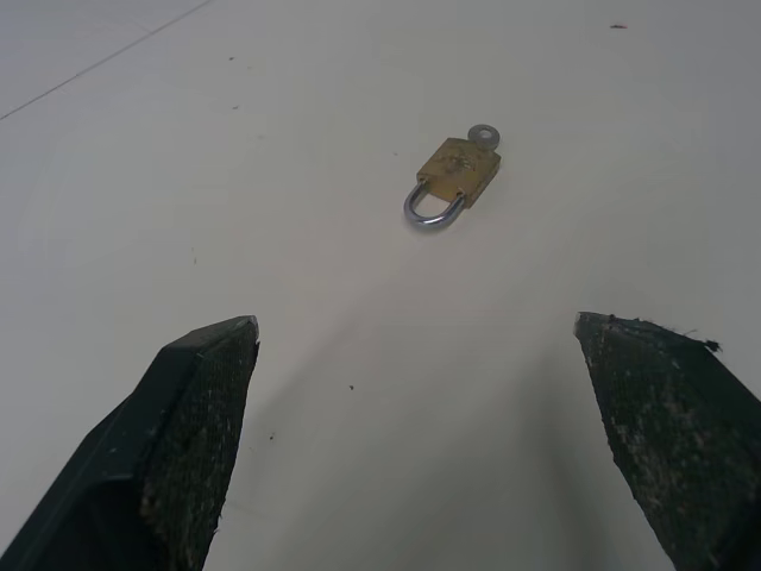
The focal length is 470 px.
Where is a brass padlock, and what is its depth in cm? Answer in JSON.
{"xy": [460, 169], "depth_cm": 17.5}
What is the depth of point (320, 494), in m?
0.12
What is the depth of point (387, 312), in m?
0.16
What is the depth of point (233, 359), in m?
0.09
